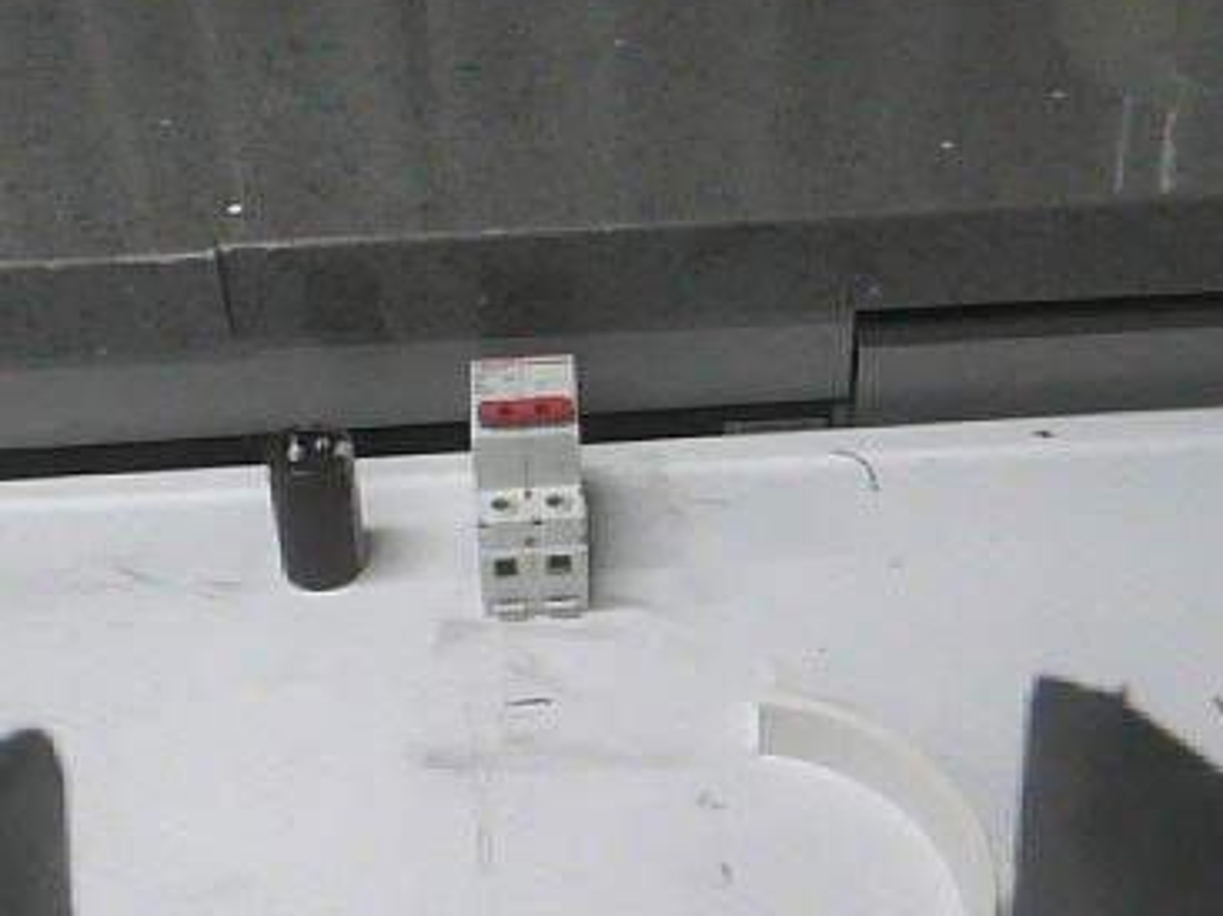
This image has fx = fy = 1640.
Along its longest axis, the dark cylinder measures 5.8 centimetres.
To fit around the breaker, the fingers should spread 3.3 centimetres.
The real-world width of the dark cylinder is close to 2.8 centimetres.
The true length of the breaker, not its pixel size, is 8.4 centimetres.
